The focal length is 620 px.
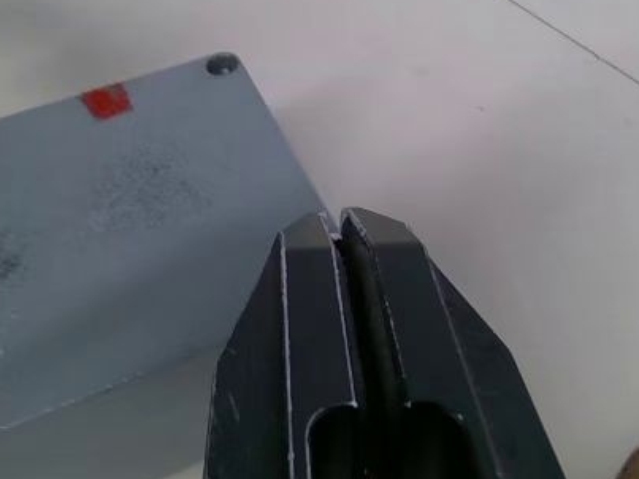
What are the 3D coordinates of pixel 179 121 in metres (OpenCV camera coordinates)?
(-0.029, -0.024, 0.127)

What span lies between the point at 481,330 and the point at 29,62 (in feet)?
0.65

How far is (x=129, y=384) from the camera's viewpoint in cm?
9.8

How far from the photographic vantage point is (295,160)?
0.12m

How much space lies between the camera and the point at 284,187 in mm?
118

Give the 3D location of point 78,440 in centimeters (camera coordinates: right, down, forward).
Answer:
(-4.1, 3.4, 10.6)

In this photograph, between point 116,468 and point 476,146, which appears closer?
point 116,468

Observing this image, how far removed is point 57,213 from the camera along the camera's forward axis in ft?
0.38

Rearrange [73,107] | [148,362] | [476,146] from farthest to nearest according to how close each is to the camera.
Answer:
[476,146], [73,107], [148,362]

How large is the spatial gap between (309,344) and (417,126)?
143 mm

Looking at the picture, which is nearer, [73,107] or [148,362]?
[148,362]

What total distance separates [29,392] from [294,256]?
0.160 feet

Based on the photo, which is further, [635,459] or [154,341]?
[635,459]

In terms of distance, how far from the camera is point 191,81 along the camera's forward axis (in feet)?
0.44

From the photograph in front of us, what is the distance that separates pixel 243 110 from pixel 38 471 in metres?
0.08

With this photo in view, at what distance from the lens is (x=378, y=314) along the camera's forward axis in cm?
7.1

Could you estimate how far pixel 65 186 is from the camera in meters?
0.12

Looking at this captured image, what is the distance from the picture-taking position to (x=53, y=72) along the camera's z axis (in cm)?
20.9

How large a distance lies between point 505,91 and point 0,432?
176 mm

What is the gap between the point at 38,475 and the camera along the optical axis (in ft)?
0.36

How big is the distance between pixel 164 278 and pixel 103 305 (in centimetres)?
1.1

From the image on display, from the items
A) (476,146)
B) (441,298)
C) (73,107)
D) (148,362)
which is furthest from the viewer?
(476,146)

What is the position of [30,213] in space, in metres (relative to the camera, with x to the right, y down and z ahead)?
(-0.054, -0.005, 0.114)
